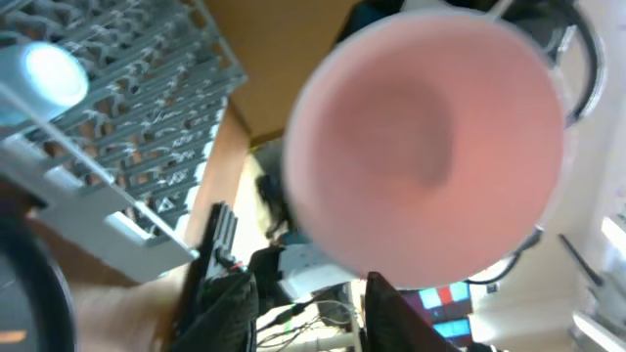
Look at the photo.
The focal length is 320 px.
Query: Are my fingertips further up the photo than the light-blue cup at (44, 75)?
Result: No.
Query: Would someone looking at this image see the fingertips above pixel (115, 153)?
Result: No.
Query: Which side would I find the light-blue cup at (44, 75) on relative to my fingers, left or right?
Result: Left, as far as I can tell.
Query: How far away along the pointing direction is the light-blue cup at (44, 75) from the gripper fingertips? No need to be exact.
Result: Roughly 8 in ahead of the tips.
